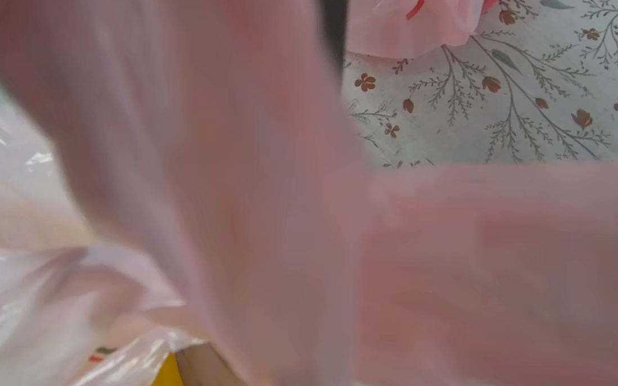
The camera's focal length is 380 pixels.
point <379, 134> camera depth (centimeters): 29.8
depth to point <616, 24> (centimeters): 34.5
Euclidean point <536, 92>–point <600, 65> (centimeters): 7.0
